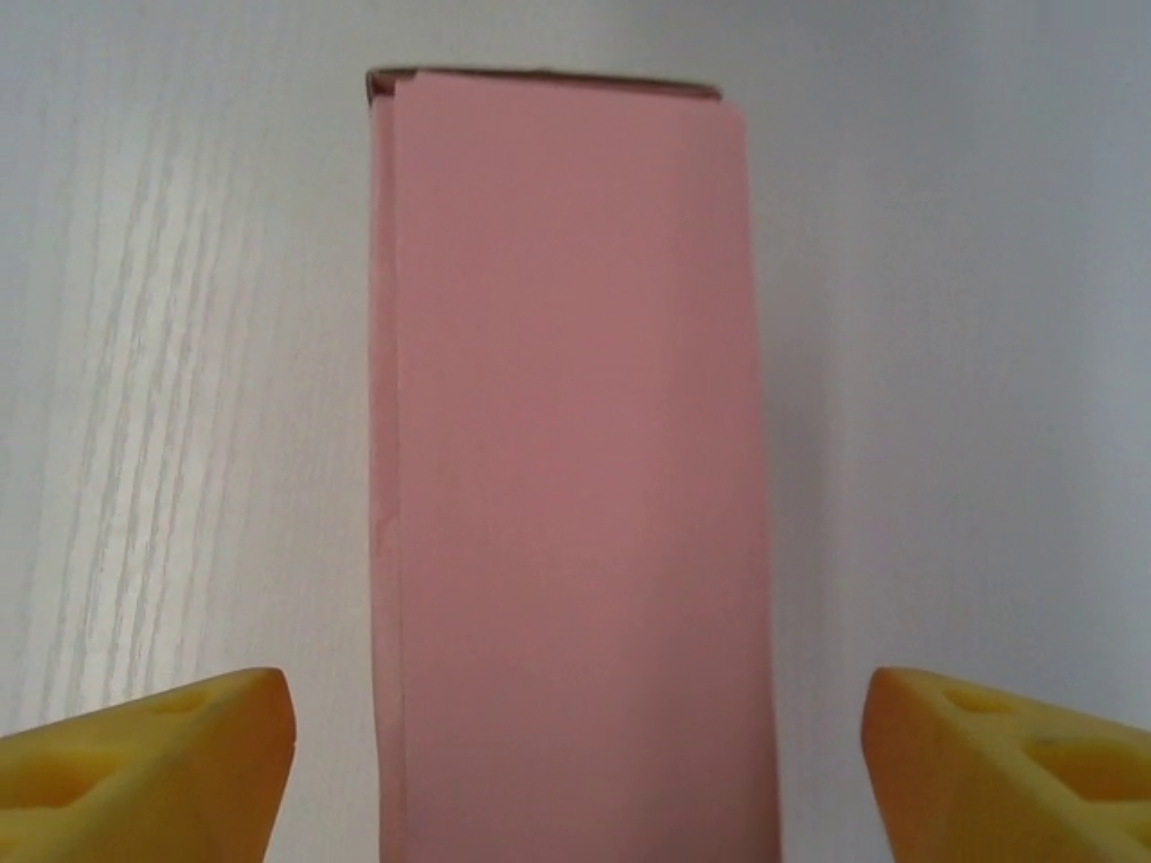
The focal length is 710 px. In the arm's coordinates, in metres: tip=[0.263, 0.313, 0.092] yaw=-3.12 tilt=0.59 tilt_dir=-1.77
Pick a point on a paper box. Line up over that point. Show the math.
Paper box: pixel (565, 470)
Going straight down, the gripper lands at: (586, 697)
Offset right in the picture ≈ -0.004 m
Offset up in the picture ≈ 0.029 m
Picture right, in the arm's axes = (cos(yaw), sin(yaw)) = (cos(-3.12), sin(-3.12)) = (-1.000, -0.022)
Picture up, in the arm's axes = (-sin(yaw), cos(yaw)) = (0.022, -1.000)
Move = offset right * picture right + offset up * picture up = -0.004 * (-1.000, -0.022) + 0.029 * (0.022, -1.000) = (0.005, -0.029) m
Target = tip + move = (0.263, 0.313) + (0.005, -0.029) = (0.268, 0.284) m
Distance to move = sqrt(0.005^2 + (-0.029)^2) = 0.029 m
Lined up before the move (within 0.02 m)? 0.029 >= 0.02, so no
